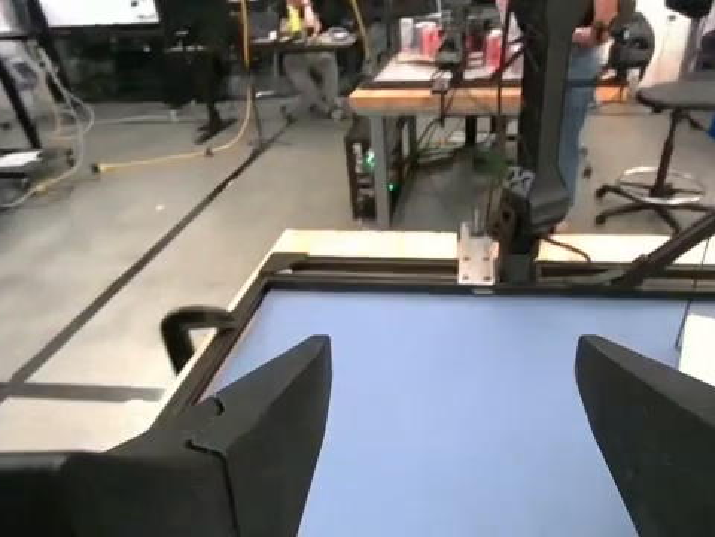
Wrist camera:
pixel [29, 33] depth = 3.34 m.
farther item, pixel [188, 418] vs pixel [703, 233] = Pixel [703, 233].
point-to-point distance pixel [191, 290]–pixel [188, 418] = 2.16 m.
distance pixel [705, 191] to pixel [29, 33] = 4.26 m.
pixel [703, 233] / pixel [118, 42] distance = 4.54 m.
